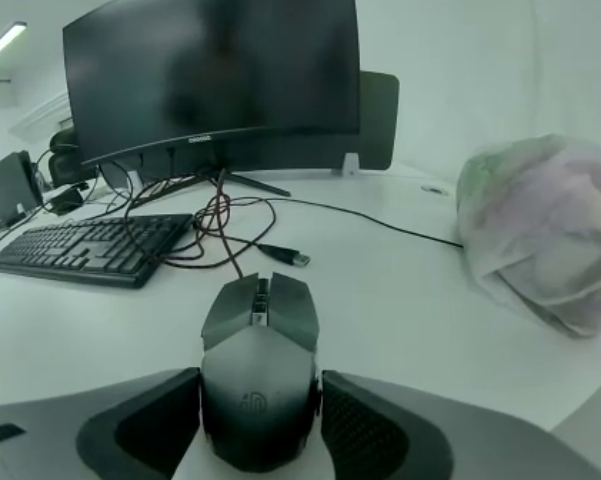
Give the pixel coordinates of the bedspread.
I don't see the bedspread anywhere in the frame.
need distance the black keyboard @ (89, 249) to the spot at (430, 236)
About 42.8 centimeters.
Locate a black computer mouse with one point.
(259, 369)
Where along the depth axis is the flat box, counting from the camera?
This image doesn't seem to have a flat box in it.
